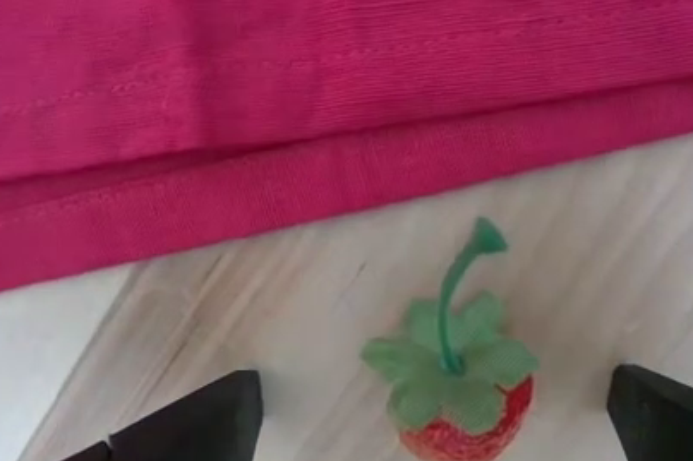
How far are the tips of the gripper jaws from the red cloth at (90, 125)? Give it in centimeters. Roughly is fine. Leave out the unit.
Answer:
8
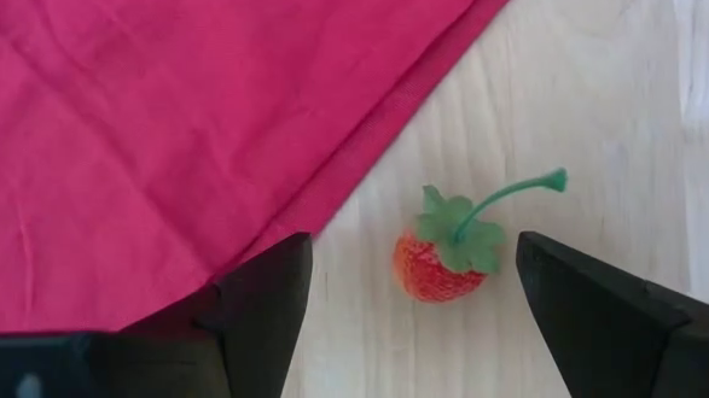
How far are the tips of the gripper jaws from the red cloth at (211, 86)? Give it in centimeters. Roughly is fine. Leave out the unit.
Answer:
8
